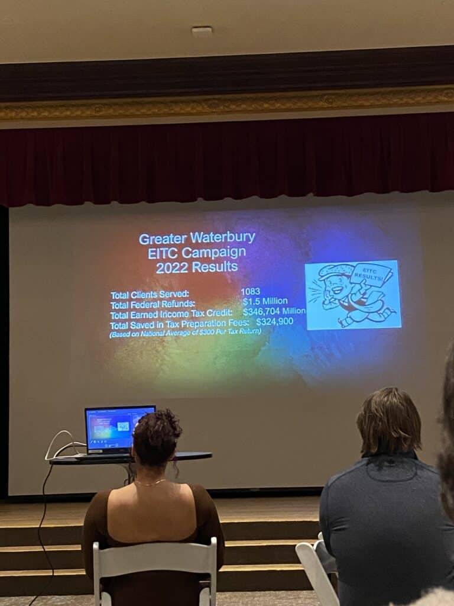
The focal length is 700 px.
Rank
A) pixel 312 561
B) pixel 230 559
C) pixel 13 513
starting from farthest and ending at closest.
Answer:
pixel 13 513
pixel 230 559
pixel 312 561

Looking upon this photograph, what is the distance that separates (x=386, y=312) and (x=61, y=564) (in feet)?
9.97

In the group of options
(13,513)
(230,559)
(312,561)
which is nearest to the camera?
(312,561)

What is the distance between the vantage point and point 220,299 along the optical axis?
5.64 metres

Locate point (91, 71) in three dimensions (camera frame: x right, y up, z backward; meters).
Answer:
(-1.04, 1.77, -5.39)

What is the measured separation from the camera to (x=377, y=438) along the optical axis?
1.76 metres

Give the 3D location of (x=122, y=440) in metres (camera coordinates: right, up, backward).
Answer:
(-0.63, -0.82, -4.21)

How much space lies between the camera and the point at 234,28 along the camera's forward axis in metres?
4.85

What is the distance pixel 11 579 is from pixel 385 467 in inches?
120

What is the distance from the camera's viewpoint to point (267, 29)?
4.87 m

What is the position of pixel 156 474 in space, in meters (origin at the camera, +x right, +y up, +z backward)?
(-0.21, -0.52, -2.11)

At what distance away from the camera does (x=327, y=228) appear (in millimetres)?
5758

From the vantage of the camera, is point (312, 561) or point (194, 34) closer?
point (312, 561)

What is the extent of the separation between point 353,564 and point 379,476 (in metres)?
0.22

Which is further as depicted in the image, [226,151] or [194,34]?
[226,151]

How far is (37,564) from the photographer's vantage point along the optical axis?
13.7 feet

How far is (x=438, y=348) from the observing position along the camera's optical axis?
5.61 meters

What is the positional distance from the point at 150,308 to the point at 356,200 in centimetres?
190

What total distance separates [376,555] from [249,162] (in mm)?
4398

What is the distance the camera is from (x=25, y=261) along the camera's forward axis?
19.4 ft

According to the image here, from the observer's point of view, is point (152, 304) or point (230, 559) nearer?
point (230, 559)

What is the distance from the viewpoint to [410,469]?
67.4 inches

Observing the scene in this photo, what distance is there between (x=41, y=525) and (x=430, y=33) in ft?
13.9
